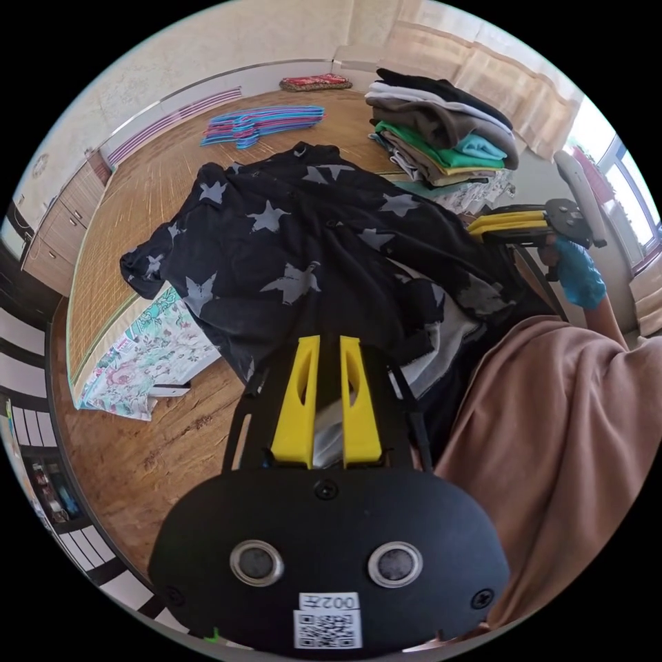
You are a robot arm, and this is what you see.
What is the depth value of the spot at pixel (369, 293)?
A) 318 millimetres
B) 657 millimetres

A

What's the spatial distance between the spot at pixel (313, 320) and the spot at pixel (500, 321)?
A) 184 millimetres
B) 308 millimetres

B

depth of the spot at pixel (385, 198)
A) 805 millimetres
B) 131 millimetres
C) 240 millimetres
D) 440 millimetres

D

